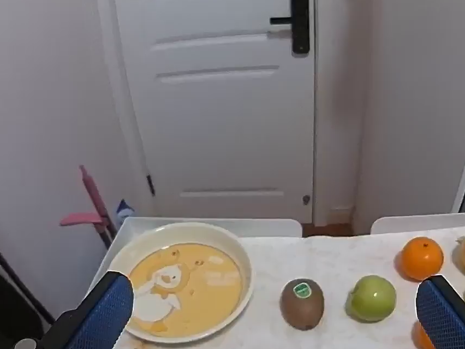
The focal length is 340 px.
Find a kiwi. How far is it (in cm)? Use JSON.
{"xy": [302, 304], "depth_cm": 35.3}
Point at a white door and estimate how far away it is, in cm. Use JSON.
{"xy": [219, 36], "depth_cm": 112.1}
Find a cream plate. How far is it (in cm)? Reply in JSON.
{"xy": [232, 253], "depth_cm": 44.8}
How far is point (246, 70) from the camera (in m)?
1.192
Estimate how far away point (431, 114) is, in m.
0.626
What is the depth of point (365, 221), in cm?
129.7
